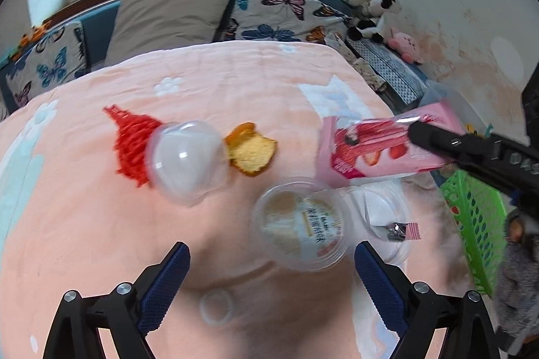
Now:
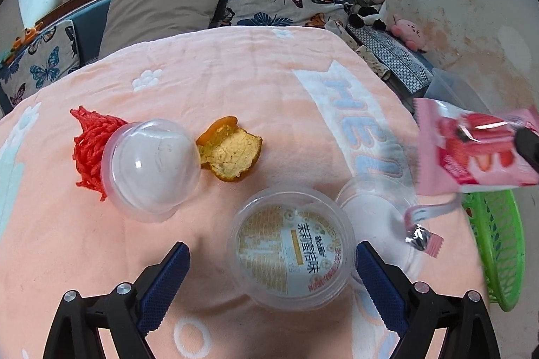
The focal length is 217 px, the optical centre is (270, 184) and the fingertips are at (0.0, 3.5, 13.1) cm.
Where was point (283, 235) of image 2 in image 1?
[296, 215]
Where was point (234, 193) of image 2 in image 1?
[253, 185]
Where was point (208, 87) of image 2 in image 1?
[225, 97]
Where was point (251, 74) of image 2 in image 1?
[262, 86]
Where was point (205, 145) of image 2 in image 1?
[229, 145]
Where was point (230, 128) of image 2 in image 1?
[249, 132]
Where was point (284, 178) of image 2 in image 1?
[295, 173]
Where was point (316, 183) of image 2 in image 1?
[321, 177]
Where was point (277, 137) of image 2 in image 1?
[286, 141]
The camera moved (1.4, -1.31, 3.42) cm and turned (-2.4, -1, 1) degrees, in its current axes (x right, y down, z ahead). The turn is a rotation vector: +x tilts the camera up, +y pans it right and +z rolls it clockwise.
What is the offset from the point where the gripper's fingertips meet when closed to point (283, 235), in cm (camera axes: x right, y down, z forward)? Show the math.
In image 1: (296, 215)
Lens distortion: small
Without the rotation = (296, 215) rotated by (2.4, 1, -1) degrees = (300, 205)
Disparity in y = 205 − 235 = -30 px
Pixels from centre = 205 − 184 = 21 px
Depth = (focal length × move down − pixels from centre × move ahead) / disparity = (217 × (-1.31) − 21 × 3.42) / (-30) = (-284.27 − 71.82) / (-30) = -356.09 / (-30) = 11.9 cm
Right of the camera = (x − centre x) × depth / focal length = (283 − 270) × 11.9 / 217 = 0.7 cm
Down from the camera = (y − centre y) × depth / focal length = (235 − 184) × 11.9 / 217 = 2.8 cm
Offset = (right, down, depth) − fingertips = (0.7, 2.8, 11.9) − (0.0, 3.5, 13.1) = (0.7, -0.7, -1.2) cm
Between the fingers? yes
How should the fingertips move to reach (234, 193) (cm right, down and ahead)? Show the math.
In image 1: (253, 185)
Lens distortion: small
Without the rotation = (253, 185) rotated by (2.4, 1, -1) degrees = (257, 176)
Disparity in x = 257 − 234 = 23 px
Pixels from centre = 257 − 270 = -13 px
Depth = (focal length × move right − pixels from centre × move ahead) / disparity = (217 × 1.4 − (-13) × 3.42) / 23 = (303.8 − (-44.46)) / 23 = 348.26 / 23 = 15.1 cm
Right of the camera = (x − centre x) × depth / focal length = (234 − 270) × 15.1 / 217 = -2.5 cm
Down from the camera = (y − centre y) × depth / focal length = (193 − 184) × 15.1 / 217 = 0.6 cm
Offset = (right, down, depth) − fingertips = (-2.5, 0.6, 15.1) − (0.0, 3.5, 13.1) = (-2.5, -2.9, 2.0) cm
Between the fingers? no
